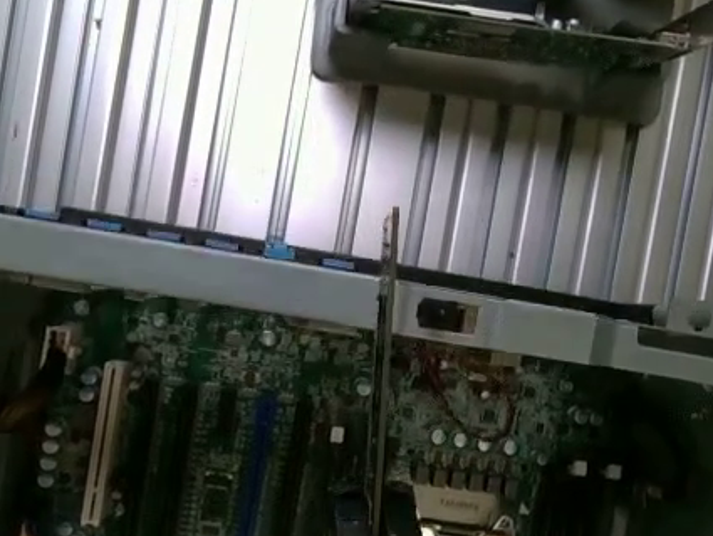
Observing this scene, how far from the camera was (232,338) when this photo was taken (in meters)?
0.352

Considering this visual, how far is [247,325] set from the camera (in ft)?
1.166

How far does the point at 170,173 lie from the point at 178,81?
0.051 metres

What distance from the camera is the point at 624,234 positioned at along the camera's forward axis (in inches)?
15.84

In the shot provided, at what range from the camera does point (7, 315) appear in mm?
290

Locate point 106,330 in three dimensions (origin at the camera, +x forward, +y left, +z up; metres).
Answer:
(0.344, 0.134, -0.033)

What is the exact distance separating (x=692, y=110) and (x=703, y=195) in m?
0.052

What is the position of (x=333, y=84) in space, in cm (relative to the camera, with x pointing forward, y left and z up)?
(38.3, 1.4, 10.3)

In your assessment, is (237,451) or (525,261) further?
(525,261)

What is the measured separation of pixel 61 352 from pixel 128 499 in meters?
0.094

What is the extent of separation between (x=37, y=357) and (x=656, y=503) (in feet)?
1.096

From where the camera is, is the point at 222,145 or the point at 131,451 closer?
the point at 131,451

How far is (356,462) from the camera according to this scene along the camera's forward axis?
35.9 centimetres

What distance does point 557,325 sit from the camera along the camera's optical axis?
22.0cm

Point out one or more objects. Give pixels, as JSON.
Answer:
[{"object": "ram", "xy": [386, 346]}]

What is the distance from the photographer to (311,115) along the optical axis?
0.380m

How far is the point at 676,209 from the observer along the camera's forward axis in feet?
1.338

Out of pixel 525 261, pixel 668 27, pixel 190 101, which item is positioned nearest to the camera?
pixel 668 27
